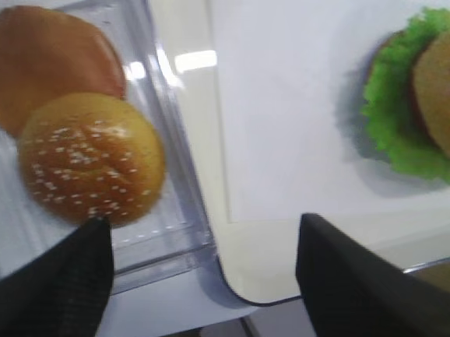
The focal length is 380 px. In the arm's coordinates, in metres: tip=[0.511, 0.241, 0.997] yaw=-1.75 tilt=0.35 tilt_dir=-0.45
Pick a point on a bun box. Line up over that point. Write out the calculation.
Bun box: pixel (174, 226)
Where the gripper would land: (180, 198)
Error right in the image ≈ -0.004 m
Error up in the image ≈ -0.021 m
Image right, in the arm's axes = (cos(yaw), sin(yaw)) = (cos(-1.75), sin(-1.75)) = (-0.178, -0.984)
Image up, in the arm's axes = (-sin(yaw), cos(yaw)) = (0.984, -0.178)
Move = error right × image right + error up × image up = -0.004 × (-0.178, -0.984) + (-0.021) × (0.984, -0.178) = (-0.020, 0.008) m
Target = tip + move = (0.511, 0.241) + (-0.020, 0.008) = (0.491, 0.249) m
Length of the move = √((-0.020)² + 0.008²) = 0.022 m
Lined up already (within 0.02 m)? 0.022 ≥ 0.02, so no
